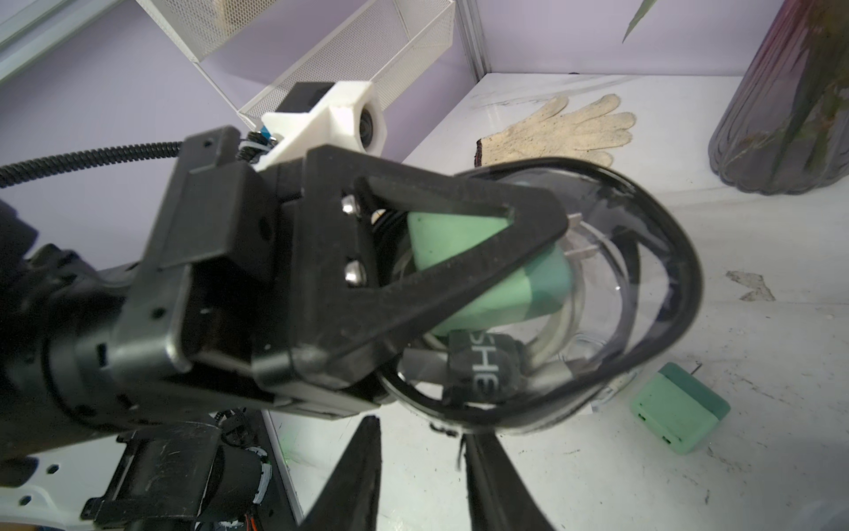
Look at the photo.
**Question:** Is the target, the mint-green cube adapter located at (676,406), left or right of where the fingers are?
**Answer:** right

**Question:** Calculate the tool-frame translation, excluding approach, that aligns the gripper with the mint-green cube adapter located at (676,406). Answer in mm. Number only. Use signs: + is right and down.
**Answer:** 186, 98

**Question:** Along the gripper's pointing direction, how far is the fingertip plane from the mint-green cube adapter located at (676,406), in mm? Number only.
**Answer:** 88

